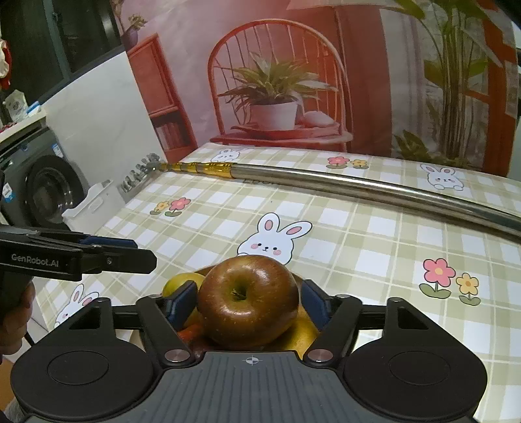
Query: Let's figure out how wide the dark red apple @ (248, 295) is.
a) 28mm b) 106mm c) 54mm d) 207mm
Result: c
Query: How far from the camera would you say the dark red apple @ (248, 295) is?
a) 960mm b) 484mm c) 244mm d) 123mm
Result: d
